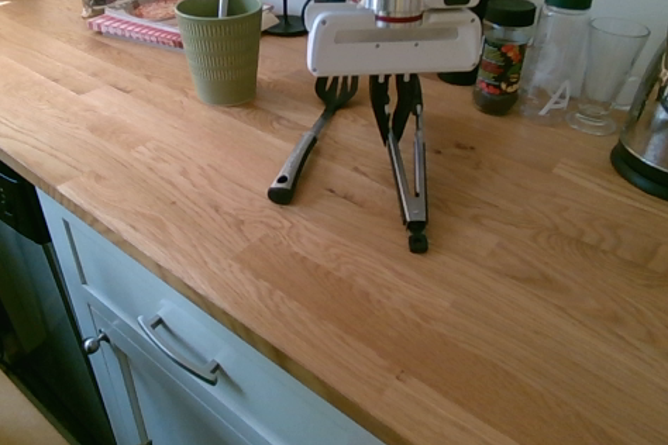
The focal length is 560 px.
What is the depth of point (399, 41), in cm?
62.1
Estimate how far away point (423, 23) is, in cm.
61.3
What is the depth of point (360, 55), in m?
0.625
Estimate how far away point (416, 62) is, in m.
0.632
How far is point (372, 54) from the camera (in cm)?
62.5
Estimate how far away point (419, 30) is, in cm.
61.9
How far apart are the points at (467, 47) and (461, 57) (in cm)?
1.3
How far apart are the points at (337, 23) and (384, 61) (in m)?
0.069
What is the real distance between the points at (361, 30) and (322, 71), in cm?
6.3
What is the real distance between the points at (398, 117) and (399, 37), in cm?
10.0
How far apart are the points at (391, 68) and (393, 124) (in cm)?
7.8
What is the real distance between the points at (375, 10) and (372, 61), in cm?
5.7
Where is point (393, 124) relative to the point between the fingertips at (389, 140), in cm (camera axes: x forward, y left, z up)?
-1.5, -0.3, 1.9
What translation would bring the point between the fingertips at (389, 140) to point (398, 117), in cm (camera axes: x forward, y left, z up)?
-2.5, -0.7, 2.7
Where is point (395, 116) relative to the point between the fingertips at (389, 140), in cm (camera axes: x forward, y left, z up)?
-2.6, -0.3, 2.9
